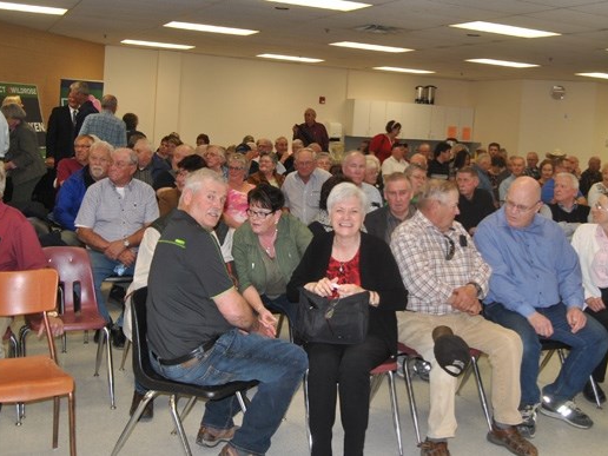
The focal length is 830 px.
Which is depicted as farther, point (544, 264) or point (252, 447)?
point (544, 264)

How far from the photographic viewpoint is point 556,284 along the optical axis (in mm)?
4578

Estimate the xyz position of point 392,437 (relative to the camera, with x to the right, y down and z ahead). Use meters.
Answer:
(0.46, 1.08, 4.25)

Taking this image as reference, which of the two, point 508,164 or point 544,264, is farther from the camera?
point 508,164

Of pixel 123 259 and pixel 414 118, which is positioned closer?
pixel 123 259

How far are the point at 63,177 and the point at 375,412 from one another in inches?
145

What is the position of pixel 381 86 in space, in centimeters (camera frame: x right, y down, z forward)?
(162, -296, 1728)

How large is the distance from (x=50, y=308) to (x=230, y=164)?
9.48ft

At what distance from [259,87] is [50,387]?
13178 mm

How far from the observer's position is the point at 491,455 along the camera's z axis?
4.05 m

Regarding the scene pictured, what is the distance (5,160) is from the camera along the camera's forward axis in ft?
27.7

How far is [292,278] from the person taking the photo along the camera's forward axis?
3979mm

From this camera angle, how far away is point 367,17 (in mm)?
8977

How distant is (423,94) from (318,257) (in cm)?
1428

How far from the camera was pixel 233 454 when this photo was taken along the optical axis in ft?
11.9

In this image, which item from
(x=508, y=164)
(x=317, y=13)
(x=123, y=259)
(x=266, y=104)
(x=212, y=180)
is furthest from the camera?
(x=266, y=104)

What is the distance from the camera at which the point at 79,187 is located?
19.9 feet

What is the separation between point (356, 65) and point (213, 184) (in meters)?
12.6

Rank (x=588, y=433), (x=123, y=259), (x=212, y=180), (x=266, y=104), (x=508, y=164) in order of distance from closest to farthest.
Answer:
1. (x=212, y=180)
2. (x=588, y=433)
3. (x=123, y=259)
4. (x=508, y=164)
5. (x=266, y=104)

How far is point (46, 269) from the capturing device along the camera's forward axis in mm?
3827

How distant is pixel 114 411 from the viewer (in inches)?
174

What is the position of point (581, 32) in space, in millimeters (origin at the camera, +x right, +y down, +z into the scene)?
(3105, -2190, 9134)

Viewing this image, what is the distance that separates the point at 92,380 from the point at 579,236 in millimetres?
3031
